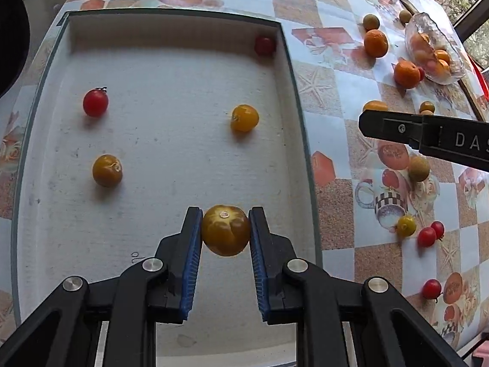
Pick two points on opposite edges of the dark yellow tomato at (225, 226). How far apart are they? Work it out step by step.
Actual size ≈ 2.3 cm
Edge pixels: (225, 205), (225, 257)
Size in the image = 257 − 205 = 52 px
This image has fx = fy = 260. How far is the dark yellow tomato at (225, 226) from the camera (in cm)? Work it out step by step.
Depth = focal length × actual size ÷ size in the image = 260 × 2.3 ÷ 52 = 11.5 cm
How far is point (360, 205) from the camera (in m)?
0.219
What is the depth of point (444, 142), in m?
0.085
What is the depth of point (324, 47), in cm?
28.3
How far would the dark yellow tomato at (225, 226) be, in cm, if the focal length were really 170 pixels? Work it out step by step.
Depth = focal length × actual size ÷ size in the image = 170 × 2.3 ÷ 52 = 7.5 cm
